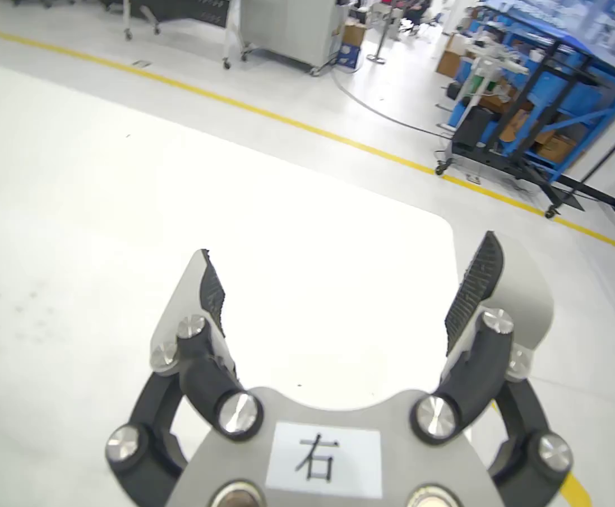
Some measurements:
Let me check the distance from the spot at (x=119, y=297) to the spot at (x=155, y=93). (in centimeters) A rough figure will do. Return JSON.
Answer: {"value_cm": 212}
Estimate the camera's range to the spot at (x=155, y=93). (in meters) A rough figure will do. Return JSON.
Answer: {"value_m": 1.80}
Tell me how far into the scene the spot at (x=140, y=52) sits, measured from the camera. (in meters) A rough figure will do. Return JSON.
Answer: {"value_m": 2.16}
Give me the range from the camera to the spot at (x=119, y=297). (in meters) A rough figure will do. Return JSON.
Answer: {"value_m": 0.28}
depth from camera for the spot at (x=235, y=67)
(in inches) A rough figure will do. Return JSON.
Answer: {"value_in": 91}
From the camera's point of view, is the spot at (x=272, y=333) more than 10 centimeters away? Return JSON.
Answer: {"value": true}
